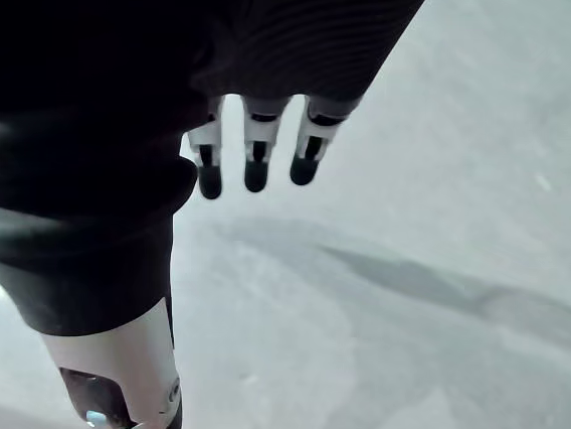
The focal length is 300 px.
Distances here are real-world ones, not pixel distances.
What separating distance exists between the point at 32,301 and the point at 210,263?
13.9 cm

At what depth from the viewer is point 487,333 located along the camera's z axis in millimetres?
229

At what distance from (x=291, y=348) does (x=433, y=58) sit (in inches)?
11.80

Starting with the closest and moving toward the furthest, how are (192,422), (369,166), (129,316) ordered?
(129,316) → (192,422) → (369,166)

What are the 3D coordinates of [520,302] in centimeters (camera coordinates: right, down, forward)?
(18.1, 6.9, 24.6)

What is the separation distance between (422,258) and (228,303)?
149mm

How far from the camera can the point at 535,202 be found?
286 millimetres

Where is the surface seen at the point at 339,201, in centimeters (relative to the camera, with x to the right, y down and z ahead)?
(4.0, -0.9, 23.6)

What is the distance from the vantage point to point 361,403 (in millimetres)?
190

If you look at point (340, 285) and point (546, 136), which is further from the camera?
point (546, 136)

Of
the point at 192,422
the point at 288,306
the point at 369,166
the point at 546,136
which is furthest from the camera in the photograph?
the point at 546,136

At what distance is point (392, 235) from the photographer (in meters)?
0.238

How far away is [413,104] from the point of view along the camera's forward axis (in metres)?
0.290

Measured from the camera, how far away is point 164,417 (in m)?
0.084

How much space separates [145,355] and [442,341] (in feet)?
0.701

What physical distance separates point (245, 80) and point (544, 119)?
0.371m

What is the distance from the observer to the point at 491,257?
25.4 centimetres

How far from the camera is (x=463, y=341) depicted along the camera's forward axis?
223mm

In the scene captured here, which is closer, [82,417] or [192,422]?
[82,417]

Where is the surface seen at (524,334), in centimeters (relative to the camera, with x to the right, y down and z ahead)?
(17.9, 9.1, 23.7)

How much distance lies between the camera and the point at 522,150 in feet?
0.997

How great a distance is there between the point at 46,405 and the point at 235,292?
0.117 meters
